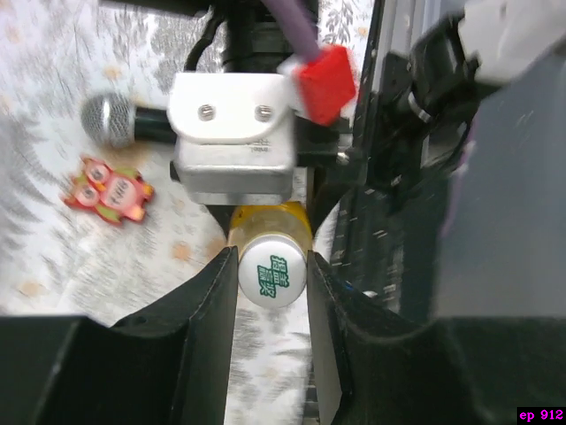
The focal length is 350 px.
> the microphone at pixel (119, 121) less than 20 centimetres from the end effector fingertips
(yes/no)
No
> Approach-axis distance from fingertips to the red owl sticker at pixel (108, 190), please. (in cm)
13.9 centimetres
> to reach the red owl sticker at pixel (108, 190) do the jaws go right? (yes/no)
No
